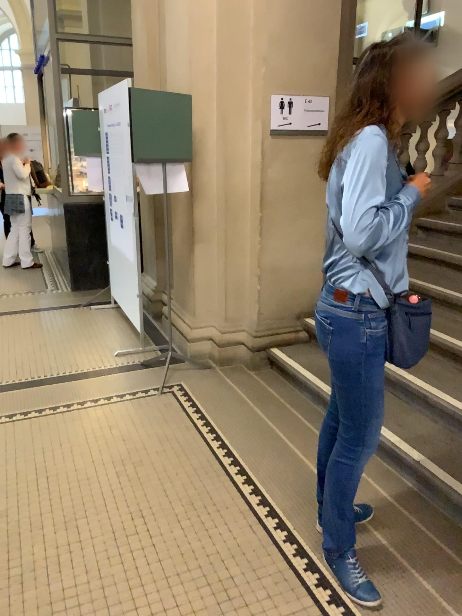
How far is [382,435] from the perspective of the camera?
8.22 feet

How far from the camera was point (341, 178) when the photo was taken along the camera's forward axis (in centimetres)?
150

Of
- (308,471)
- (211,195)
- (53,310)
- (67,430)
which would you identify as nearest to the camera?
(308,471)

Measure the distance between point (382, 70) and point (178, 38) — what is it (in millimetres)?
2544

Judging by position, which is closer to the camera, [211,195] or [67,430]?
[67,430]

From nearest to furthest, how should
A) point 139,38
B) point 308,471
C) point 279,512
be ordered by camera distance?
point 279,512
point 308,471
point 139,38

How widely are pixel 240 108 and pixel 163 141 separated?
57 cm

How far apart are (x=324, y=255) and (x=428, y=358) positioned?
1612 mm

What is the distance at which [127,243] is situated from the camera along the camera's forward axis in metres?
3.87

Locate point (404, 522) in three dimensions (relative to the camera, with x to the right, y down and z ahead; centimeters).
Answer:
(72, 91, 216)

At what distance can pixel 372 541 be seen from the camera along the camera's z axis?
206cm

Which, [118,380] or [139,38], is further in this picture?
[139,38]

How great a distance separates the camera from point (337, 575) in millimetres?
1848

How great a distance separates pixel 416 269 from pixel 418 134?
1396 mm

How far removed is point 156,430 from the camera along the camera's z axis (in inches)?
112

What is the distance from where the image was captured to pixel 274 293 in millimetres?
3611

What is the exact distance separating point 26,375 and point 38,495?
1.39 m

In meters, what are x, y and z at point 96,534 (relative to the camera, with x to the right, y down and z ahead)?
(-0.55, 0.92, 2.09)

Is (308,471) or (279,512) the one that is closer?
(279,512)

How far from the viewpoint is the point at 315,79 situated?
328 cm

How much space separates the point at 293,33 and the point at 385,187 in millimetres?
2152

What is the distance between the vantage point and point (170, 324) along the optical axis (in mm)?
4230

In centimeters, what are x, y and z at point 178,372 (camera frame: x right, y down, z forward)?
(-38, 47, 360)
